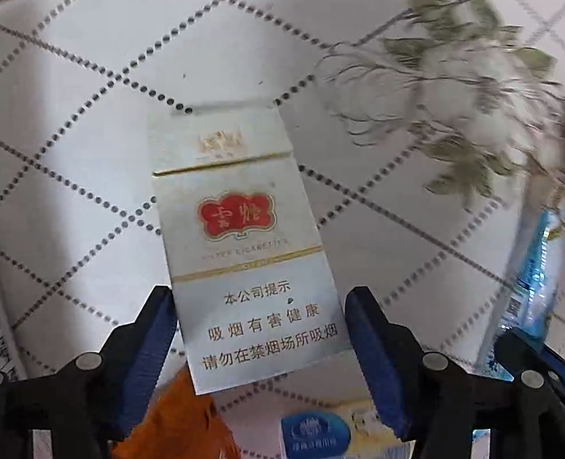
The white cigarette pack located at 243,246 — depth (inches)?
4.6 in
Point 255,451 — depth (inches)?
7.8 in
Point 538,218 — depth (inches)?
7.3 in
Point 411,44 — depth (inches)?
6.3 in
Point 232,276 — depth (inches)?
4.5 in
